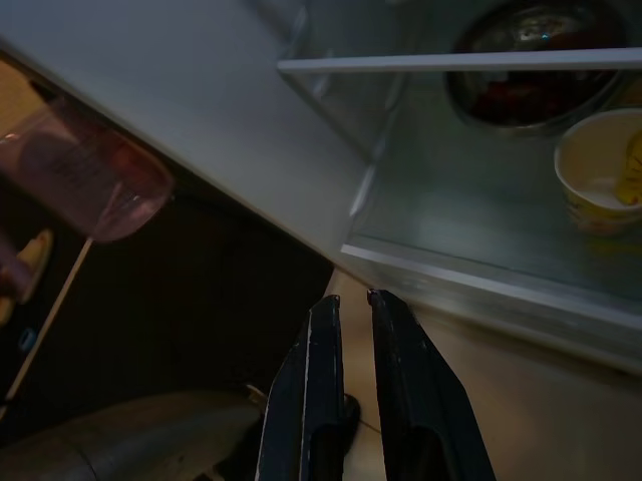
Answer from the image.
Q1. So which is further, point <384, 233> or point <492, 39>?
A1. point <384, 233>

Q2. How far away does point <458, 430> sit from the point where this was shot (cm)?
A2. 6.8

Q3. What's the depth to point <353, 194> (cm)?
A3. 51.0

